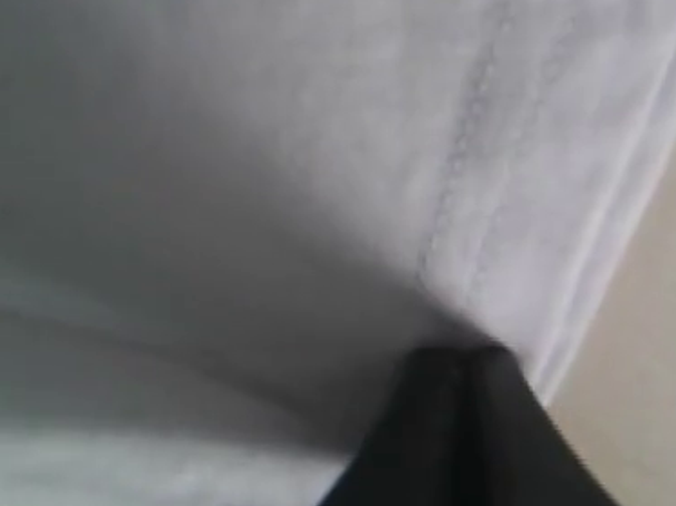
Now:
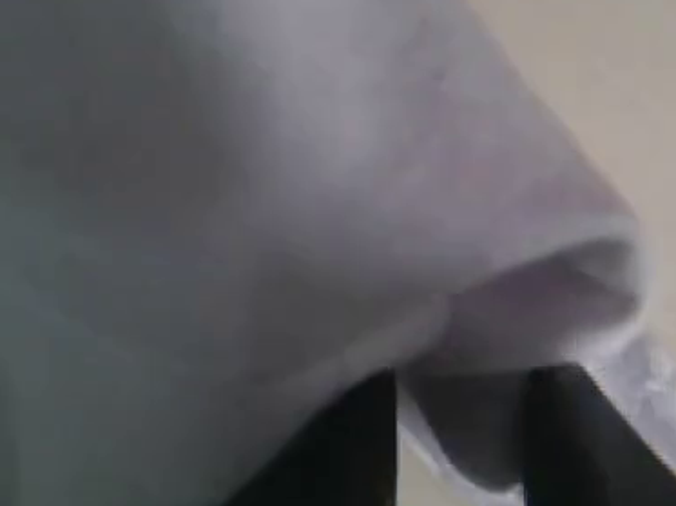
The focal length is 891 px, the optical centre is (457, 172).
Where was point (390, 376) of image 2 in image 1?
on the gripper
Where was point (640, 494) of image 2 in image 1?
on the gripper
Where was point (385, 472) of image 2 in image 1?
on the gripper
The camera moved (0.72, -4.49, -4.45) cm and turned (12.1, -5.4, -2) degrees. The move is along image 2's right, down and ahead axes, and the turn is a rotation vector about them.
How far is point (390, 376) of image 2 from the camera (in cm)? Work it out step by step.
In image 1: it moves with the camera, so can't triangulate
Depth ≈ 10.7 cm
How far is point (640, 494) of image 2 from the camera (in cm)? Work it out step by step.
In image 1: it moves with the camera, so can't triangulate
Depth ≈ 8.2 cm
